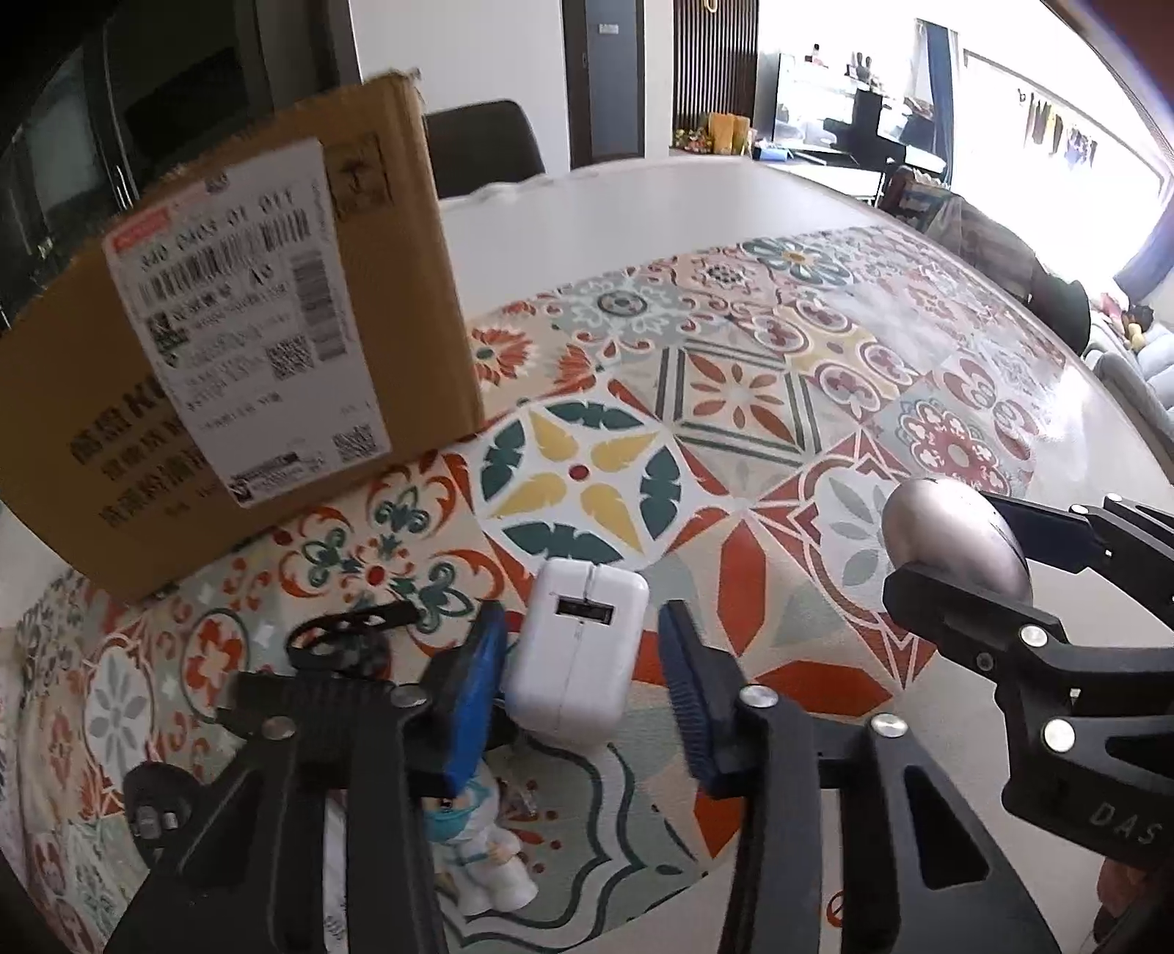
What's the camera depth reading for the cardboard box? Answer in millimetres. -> 107
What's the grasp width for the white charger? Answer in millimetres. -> 28
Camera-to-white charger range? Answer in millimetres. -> 98
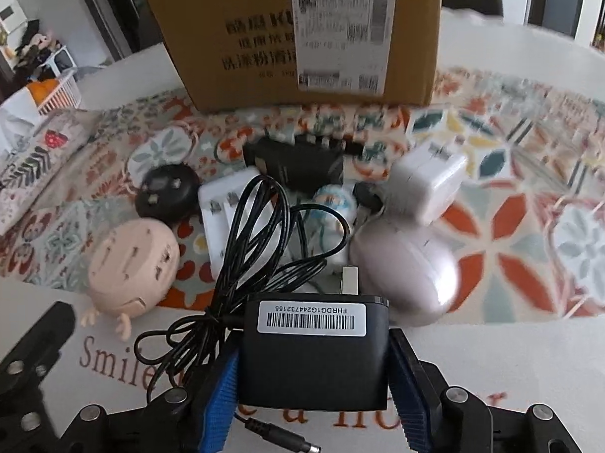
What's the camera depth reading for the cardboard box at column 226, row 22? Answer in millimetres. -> 185
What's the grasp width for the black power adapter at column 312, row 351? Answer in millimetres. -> 50
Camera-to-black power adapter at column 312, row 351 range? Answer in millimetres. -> 99
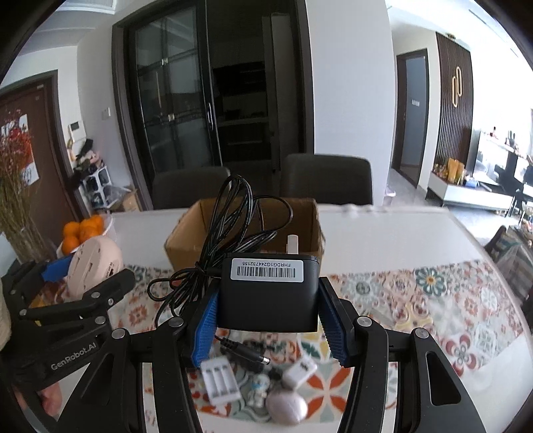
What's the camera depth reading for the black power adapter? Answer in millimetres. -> 99
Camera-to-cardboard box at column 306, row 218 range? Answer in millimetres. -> 385
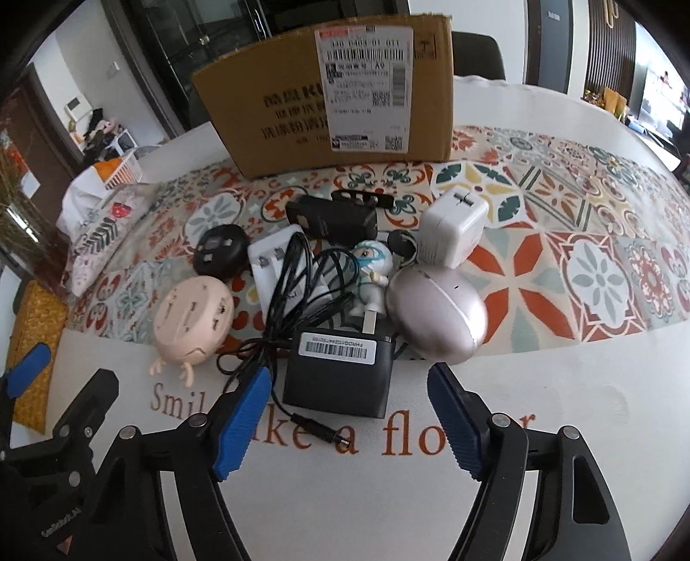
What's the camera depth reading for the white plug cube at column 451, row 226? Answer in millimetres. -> 136
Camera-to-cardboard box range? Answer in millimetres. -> 154
